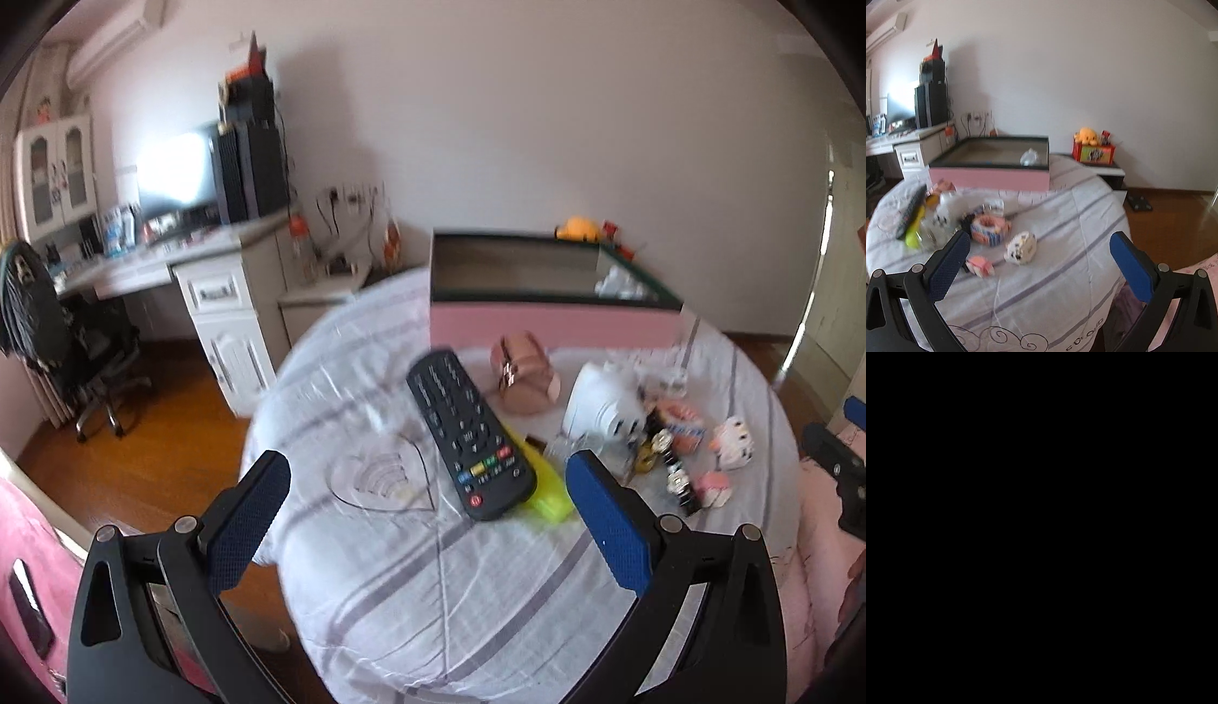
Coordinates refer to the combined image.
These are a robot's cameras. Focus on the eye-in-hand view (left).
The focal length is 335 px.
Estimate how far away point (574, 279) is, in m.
0.460
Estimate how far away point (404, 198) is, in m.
1.265
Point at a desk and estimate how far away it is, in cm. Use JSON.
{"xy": [163, 266], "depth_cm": 83.3}
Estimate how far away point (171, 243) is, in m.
0.946
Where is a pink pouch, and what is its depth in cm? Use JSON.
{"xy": [523, 373], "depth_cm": 22.3}
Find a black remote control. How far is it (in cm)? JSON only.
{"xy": [468, 434], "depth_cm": 20.1}
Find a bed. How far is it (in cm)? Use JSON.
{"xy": [434, 585], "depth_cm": 13.6}
